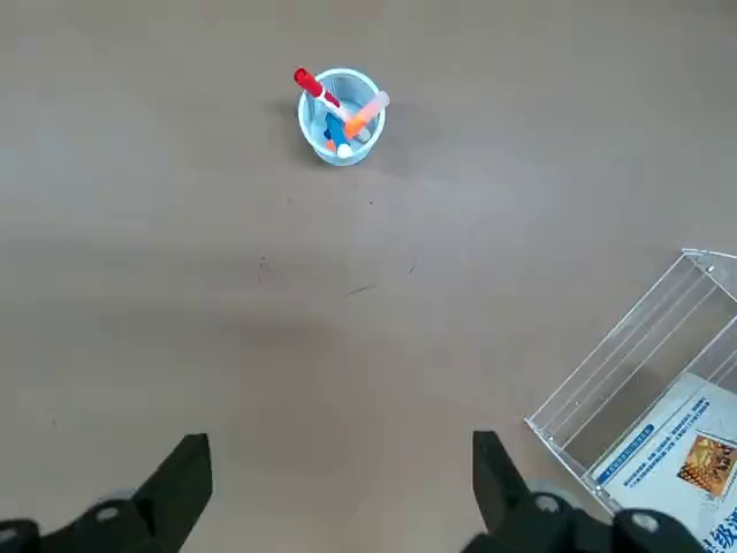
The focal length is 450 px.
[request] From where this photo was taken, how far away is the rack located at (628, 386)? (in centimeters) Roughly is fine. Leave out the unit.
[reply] 61
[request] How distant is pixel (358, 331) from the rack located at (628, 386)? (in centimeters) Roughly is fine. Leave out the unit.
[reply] 38
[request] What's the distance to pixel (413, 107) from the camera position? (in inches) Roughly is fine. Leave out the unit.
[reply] 22
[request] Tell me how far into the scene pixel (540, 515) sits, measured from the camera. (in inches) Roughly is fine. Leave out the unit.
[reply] 4
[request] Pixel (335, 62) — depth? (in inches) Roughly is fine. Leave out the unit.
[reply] 22
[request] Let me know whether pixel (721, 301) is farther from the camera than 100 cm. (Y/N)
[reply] N.
